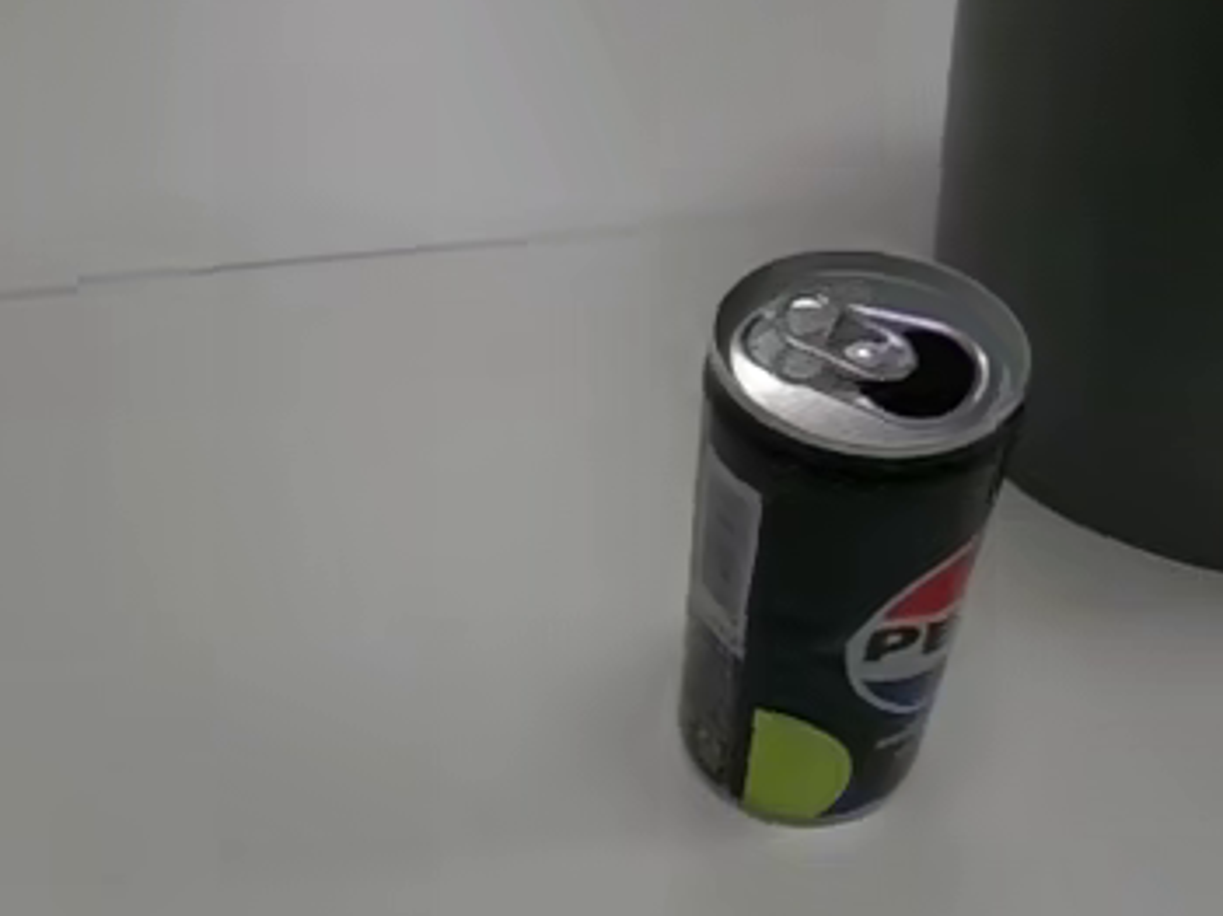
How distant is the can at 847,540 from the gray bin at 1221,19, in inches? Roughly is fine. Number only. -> 5
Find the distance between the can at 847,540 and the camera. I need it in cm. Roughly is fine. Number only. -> 22
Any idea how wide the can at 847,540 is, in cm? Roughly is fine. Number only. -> 5
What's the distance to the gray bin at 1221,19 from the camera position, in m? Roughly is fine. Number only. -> 0.25
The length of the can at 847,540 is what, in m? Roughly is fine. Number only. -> 0.11
